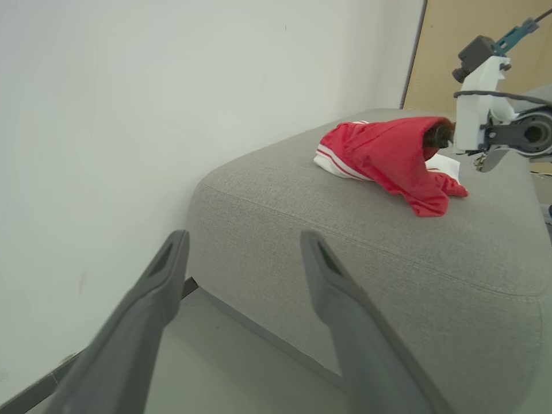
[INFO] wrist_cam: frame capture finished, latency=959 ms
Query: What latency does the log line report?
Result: 959 ms
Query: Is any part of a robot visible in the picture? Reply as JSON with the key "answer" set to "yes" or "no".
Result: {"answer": "yes"}
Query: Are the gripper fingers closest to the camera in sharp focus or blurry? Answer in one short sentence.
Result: They are blurry.
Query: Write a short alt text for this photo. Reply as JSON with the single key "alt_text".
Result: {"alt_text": "A robot arm reaches for a red and white cloth on a grey upholstered surface, with gripper fingers in the foreground."}
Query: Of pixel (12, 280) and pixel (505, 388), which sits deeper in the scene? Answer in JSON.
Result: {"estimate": "pixel (12, 280)"}
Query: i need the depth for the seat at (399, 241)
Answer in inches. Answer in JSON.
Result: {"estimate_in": 13.5}
